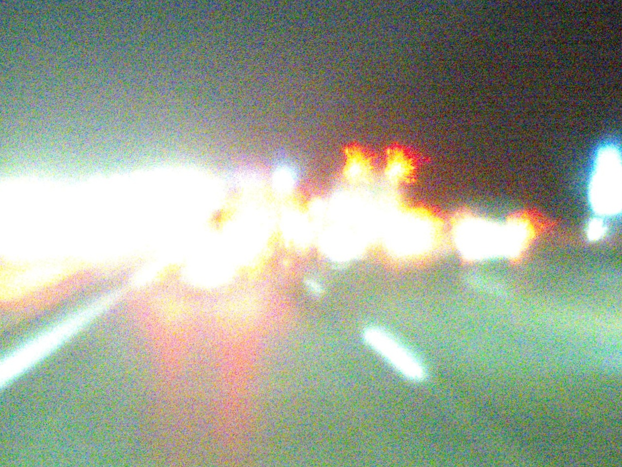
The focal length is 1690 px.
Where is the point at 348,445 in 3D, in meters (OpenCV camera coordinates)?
(0.25, 1.40, 11.26)

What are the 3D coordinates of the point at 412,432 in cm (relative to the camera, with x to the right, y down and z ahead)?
(71, 138, 1180)

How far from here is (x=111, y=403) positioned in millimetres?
14070

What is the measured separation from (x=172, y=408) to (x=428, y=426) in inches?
88.5

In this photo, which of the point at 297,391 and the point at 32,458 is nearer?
the point at 32,458

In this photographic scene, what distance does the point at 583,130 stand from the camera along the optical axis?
216ft

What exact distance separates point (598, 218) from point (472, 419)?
54143 millimetres

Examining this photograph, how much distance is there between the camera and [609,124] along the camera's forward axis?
65.8 m

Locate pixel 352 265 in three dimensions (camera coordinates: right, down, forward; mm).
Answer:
(1322, 993, 53638)

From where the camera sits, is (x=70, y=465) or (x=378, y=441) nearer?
(x=70, y=465)

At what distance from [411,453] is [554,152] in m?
56.2

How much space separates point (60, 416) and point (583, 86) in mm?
54942

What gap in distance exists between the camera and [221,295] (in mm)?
29530

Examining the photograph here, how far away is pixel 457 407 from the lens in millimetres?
13219

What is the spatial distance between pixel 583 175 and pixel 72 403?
5393 centimetres

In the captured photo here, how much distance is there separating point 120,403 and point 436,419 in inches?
106

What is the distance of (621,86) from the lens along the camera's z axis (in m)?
65.6

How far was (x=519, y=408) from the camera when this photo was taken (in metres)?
13.3

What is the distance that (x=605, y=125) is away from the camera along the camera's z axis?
6578 centimetres

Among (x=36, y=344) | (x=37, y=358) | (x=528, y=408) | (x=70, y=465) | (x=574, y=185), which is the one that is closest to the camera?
(x=70, y=465)

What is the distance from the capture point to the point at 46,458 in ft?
34.4

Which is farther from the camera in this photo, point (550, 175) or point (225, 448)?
point (550, 175)

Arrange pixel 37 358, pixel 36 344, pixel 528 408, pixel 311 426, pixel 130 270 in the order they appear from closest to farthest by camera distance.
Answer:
pixel 311 426 → pixel 528 408 → pixel 37 358 → pixel 36 344 → pixel 130 270
